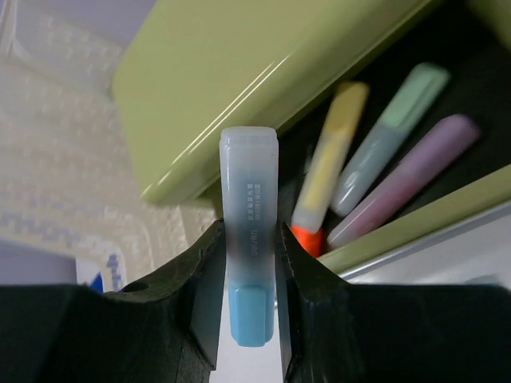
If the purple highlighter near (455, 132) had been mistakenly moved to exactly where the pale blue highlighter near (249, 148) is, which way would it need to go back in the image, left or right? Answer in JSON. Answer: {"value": "right"}
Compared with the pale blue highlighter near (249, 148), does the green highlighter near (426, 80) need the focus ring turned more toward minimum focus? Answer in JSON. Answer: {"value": "no"}
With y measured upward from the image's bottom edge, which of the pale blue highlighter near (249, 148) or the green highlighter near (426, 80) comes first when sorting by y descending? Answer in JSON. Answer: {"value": "the green highlighter"}
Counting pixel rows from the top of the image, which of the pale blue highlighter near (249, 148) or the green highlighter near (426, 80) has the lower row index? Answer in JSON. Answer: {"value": "the green highlighter"}
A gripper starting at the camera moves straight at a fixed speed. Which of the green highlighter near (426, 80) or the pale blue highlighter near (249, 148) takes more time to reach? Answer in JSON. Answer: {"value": "the green highlighter"}
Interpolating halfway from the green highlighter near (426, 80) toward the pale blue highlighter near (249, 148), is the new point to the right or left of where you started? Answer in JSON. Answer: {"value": "left"}
